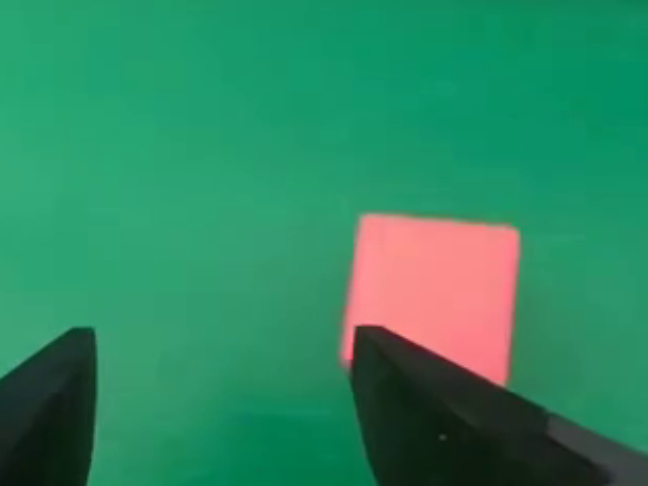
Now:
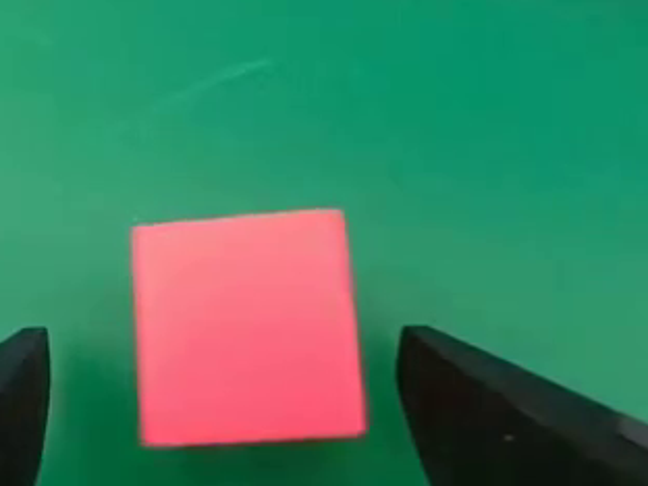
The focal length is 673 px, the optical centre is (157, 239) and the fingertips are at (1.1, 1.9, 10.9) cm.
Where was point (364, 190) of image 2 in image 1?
[534, 195]
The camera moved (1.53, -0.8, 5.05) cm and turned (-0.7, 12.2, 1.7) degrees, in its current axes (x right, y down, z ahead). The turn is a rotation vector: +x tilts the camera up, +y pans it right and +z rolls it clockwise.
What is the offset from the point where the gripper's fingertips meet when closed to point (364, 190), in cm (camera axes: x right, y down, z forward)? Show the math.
Same point in image 1: (534, 195)
Lens distortion: small
Without the rotation = (534, 195) rotated by (0.7, -12.2, -1.7) degrees = (362, 183)
Disparity in y = 183 − 190 = -7 px, too small to triangulate
Depth by eye ≈ 12.4 cm
Right of the camera = (x − centre x) × depth / focal length = (364 − 157) × 12.4 / 673 = 3.8 cm
Down from the camera = (y − centre y) × depth / focal length = (190 − 239) × 12.4 / 673 = -0.9 cm
From the fingertips = (right, down, depth) − fingertips = (3.8, -0.9, 12.4) − (1.1, 1.9, 10.9) = (2.7, -2.8, 1.5) cm
Between the fingers? no
